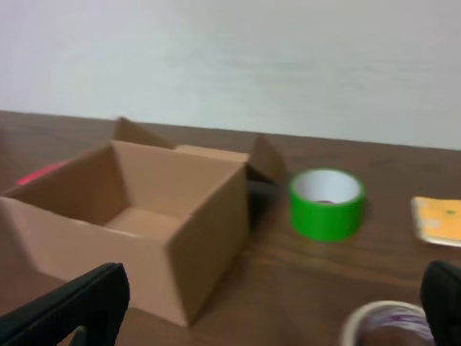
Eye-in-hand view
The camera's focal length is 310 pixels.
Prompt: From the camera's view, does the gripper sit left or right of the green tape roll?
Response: left

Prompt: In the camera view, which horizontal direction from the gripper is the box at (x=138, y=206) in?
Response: left

